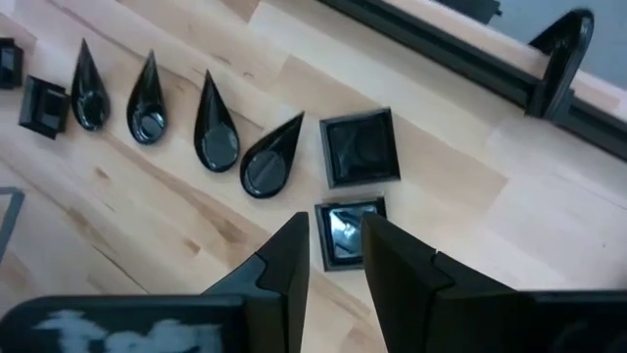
I'm trying to figure out if the spot at [135, 111] or the shiny black square mini plate seen at [349, 233] is closer to the camera. Which? Tell me briefly.
Pretty sure it's the shiny black square mini plate seen at [349, 233].
Please tell me the depth of the spot at [96, 153] as seen from the camera. Use mm. Tell me briefly.
I'd say 371 mm.
Compute the depth of the spot at [213, 205] in camera coordinates. Use mm. Tell me briefly.
Somewhere near 332 mm.
Work out which of the spot at [161, 206] and the spot at [622, 190] is closer to the camera. Tell me briefly.
Closer: the spot at [622, 190]
Distance from the shiny black square mini plate seen at [349, 233] to the spot at [213, 205]? Use mm. Tell me briefly.
approx 146 mm
camera to the spot at [344, 175] distance pls
Use mm. Tell me briefly.
284 mm from the camera.
